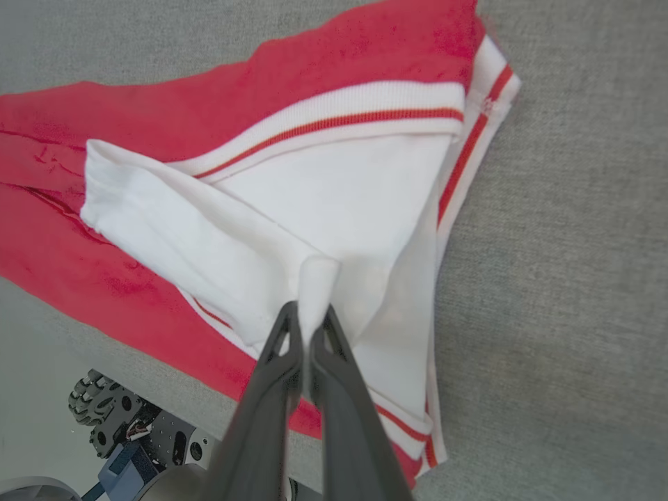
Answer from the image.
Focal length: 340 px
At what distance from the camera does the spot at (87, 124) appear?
Roughly 21.7 centimetres.
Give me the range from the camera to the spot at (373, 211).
The depth is 14.5 centimetres.
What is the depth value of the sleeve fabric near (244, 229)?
Close to 15.9 centimetres.
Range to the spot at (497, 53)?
Approximately 13.3 centimetres.
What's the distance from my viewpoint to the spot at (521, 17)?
It's 13.6 centimetres away.
